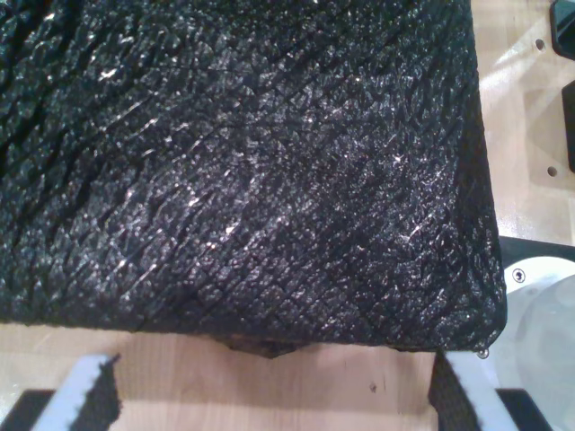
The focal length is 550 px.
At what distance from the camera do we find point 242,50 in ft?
0.779

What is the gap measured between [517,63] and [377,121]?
0.675 feet

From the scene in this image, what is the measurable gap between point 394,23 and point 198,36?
0.096 m

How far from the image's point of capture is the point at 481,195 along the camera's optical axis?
251 mm

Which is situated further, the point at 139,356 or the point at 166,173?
the point at 139,356

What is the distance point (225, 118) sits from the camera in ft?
0.738

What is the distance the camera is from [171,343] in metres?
0.287

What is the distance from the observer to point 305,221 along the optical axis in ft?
0.723

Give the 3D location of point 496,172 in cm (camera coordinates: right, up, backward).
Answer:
(13.8, 3.1, -36.7)

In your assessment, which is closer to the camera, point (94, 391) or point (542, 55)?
point (94, 391)

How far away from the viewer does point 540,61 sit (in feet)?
1.312

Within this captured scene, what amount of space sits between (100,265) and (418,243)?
0.127 meters

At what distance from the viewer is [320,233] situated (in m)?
0.221

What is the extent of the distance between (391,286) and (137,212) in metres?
0.104

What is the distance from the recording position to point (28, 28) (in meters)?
0.217

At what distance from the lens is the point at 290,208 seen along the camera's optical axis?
0.722 ft

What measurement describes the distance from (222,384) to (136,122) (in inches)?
5.78

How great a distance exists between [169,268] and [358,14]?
14.9cm

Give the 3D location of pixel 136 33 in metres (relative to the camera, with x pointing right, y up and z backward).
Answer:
(-0.063, 0.077, -0.228)

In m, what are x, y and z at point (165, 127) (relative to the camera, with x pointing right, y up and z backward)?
(-0.048, 0.037, -0.217)

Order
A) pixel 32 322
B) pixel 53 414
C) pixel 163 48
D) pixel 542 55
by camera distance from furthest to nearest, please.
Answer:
1. pixel 542 55
2. pixel 163 48
3. pixel 32 322
4. pixel 53 414

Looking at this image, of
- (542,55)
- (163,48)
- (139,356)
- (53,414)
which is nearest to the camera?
(53,414)

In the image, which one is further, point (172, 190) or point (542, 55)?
point (542, 55)
